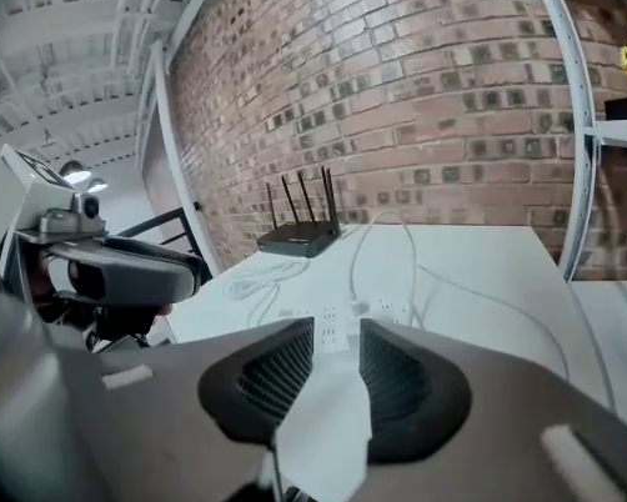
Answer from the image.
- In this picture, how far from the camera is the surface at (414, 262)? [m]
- 0.355 meters
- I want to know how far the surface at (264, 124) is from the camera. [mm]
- 704 millimeters
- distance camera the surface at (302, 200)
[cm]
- 77.0 centimeters
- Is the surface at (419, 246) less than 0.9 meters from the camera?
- Yes
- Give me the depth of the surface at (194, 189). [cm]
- 158.7 centimeters
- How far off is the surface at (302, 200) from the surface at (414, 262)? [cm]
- 54.2 centimeters
